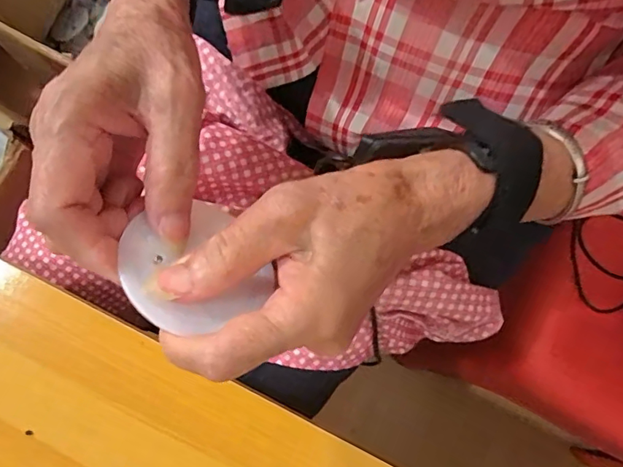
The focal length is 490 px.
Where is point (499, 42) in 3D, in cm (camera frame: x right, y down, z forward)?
(10.1, -10.4, 29.5)

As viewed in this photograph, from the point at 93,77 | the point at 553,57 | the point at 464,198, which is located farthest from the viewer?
the point at 553,57

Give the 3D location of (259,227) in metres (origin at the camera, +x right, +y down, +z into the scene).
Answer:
(-0.021, -0.002, 0.187)

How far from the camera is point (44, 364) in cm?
32.5

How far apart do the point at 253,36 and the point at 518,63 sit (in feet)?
0.614

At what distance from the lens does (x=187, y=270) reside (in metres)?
0.186

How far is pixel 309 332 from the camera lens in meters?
0.177

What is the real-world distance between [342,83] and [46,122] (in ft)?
0.731

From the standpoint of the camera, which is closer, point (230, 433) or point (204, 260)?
point (204, 260)

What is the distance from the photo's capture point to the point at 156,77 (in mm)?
189

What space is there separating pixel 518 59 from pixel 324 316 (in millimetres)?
208

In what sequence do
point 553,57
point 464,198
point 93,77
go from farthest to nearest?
point 553,57
point 464,198
point 93,77

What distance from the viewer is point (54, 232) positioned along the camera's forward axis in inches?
6.40

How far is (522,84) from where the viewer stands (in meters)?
0.311

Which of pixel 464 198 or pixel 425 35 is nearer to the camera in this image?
pixel 464 198

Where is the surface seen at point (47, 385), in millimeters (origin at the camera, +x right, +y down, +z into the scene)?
(-190, 110, 320)

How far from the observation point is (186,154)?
193 mm

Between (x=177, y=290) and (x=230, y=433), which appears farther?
(x=230, y=433)

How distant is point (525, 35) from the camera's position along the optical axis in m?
0.290

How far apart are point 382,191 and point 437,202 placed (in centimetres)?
3.1

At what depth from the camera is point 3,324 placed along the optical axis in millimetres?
327

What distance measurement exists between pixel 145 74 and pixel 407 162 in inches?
4.45

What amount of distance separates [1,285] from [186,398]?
0.530 feet
